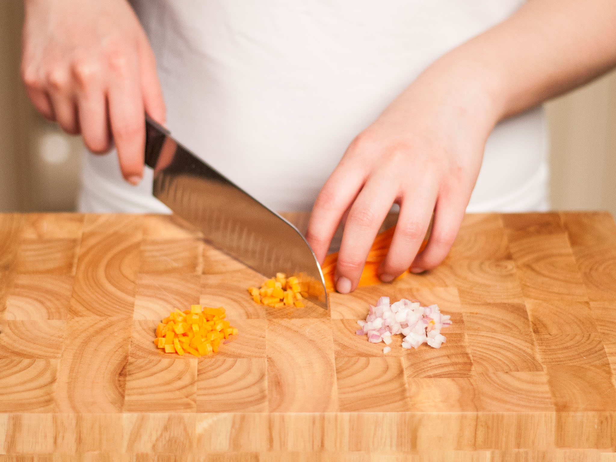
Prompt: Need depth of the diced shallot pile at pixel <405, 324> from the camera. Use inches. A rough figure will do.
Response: Around 28 inches.

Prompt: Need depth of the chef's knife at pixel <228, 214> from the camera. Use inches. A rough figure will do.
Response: Around 31 inches.

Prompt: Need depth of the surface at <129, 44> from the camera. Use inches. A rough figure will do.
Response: Around 31 inches.

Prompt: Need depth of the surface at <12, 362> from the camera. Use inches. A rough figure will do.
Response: Around 27 inches.

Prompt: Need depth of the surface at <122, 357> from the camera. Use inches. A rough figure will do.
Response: Around 27 inches.

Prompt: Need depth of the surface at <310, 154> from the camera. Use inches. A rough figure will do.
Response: Around 35 inches.

